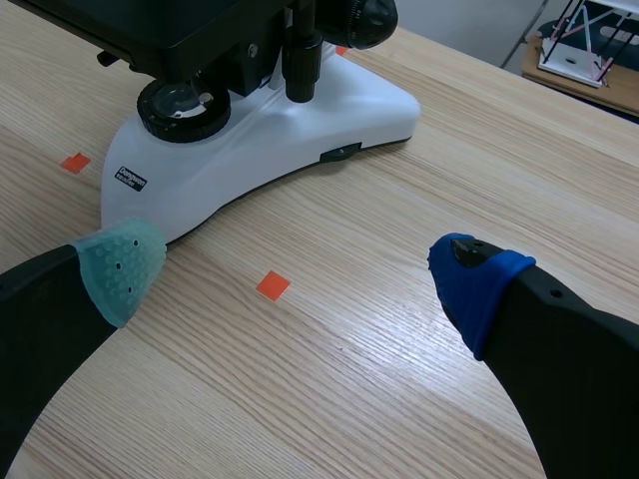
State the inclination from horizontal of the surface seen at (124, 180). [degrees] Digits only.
23

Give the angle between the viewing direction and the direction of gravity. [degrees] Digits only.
31

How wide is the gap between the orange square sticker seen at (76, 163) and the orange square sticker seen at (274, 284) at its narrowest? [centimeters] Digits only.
19.5

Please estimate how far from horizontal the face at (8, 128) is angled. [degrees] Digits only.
0

